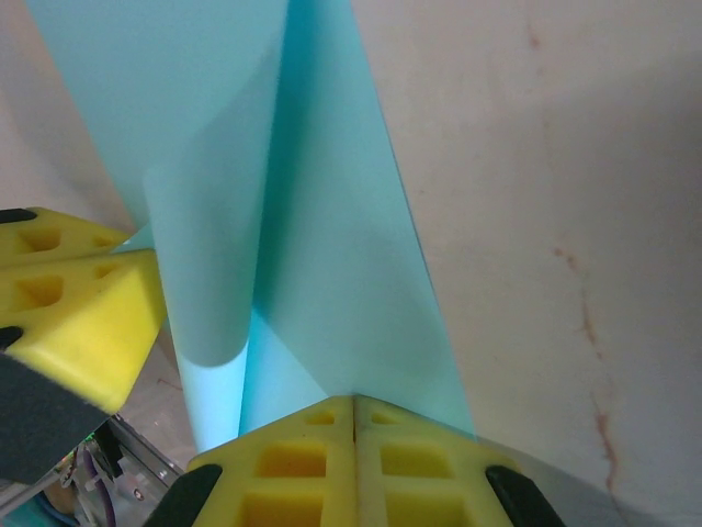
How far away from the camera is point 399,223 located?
0.216 feet

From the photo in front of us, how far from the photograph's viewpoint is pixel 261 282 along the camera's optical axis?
0.097 m

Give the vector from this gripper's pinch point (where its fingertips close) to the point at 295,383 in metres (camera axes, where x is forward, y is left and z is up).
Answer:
(0.011, 0.014, 0.004)

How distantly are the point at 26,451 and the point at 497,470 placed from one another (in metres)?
0.109

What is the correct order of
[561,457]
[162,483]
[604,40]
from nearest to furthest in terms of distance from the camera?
[604,40], [561,457], [162,483]

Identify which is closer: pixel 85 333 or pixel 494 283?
pixel 494 283

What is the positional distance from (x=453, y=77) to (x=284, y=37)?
0.093 feet

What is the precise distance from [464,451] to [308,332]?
39mm

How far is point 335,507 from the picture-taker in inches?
2.15

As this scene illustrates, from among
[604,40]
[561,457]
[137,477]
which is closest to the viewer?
[604,40]

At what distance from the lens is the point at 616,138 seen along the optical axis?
0.145ft

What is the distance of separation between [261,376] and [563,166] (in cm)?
9.2

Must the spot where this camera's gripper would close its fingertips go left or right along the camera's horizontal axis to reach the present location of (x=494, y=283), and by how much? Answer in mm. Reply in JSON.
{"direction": "right", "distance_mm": 19}

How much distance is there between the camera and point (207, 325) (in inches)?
3.72

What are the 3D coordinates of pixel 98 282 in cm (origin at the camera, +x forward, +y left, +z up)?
(10.2, 6.0, -0.5)

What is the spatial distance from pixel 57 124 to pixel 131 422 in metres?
0.182

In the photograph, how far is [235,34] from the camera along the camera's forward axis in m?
0.071

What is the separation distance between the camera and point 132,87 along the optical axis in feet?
0.334

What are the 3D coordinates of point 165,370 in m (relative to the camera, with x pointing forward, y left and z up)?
(0.173, 0.074, -0.043)

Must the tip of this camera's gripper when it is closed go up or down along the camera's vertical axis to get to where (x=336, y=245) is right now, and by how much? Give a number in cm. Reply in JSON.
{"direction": "up", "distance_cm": 3.7}

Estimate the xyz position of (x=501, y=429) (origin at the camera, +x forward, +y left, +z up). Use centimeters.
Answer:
(7.0, -2.5, -2.7)

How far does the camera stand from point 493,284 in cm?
6.0

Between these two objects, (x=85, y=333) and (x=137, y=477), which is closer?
(x=85, y=333)

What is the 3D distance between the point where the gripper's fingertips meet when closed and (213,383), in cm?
3.7

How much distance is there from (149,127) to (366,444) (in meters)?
0.087

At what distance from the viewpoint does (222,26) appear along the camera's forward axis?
7.3cm
